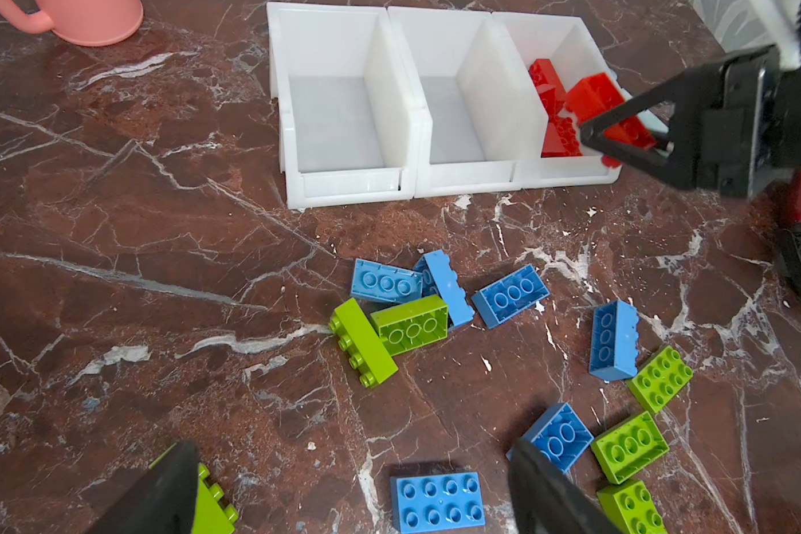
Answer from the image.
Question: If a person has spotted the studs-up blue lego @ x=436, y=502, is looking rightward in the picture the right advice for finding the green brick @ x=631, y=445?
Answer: Yes

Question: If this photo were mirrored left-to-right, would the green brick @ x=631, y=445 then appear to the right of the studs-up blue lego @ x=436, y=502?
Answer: No

